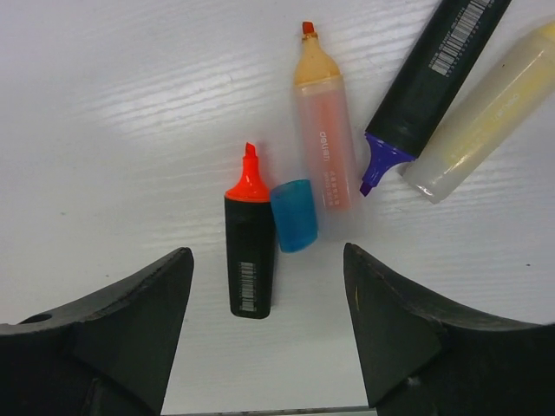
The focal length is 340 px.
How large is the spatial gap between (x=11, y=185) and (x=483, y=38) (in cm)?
26.0

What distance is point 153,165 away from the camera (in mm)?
188

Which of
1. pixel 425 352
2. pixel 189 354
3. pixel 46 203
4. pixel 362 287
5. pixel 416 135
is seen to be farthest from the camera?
pixel 189 354

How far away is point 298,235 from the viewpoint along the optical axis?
16.9 centimetres

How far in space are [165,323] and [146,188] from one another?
3.94 inches

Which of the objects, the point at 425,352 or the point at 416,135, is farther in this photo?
the point at 416,135

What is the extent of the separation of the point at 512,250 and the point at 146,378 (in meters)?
0.179

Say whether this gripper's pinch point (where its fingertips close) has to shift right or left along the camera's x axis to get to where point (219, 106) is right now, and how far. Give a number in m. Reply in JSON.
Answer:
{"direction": "left", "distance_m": 0.025}

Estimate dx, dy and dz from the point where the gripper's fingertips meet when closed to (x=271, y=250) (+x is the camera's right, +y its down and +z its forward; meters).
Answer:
(0.001, 0.002, 0.034)

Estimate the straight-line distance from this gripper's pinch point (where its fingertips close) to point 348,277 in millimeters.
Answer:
36

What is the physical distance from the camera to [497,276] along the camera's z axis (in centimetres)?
18.1

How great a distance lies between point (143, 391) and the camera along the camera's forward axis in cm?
9.6

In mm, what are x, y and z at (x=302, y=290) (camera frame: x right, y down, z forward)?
(13, 47, 200)

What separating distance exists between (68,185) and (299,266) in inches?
5.63

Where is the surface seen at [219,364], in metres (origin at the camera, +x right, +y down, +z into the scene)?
(-0.039, 0.102, 0.226)

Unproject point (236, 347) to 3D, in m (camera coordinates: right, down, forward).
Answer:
(-0.028, 0.089, 0.220)

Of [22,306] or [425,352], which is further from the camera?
[22,306]

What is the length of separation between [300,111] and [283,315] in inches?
4.73

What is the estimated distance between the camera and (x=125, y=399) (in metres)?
0.085

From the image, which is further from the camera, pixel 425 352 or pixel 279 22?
pixel 279 22

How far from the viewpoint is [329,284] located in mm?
196

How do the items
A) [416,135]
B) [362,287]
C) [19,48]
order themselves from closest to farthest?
[362,287]
[416,135]
[19,48]

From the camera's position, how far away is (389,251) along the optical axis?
185mm

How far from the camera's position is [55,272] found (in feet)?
0.722

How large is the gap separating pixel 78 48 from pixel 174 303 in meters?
0.141

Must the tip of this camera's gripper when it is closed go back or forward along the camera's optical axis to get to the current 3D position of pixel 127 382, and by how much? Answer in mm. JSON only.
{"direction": "back", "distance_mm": 63}

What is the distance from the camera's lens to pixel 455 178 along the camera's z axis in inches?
6.23
